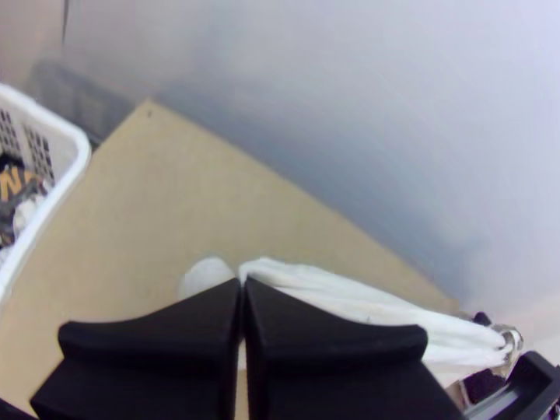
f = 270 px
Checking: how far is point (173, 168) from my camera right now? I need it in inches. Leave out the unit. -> 13.8
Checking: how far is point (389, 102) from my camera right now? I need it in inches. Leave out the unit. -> 16.3
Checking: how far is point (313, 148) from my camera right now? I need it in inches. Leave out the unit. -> 21.3
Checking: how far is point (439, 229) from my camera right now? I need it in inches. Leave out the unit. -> 23.3
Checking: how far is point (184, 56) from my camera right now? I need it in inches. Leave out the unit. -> 17.4
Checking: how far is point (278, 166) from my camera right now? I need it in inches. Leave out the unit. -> 23.9
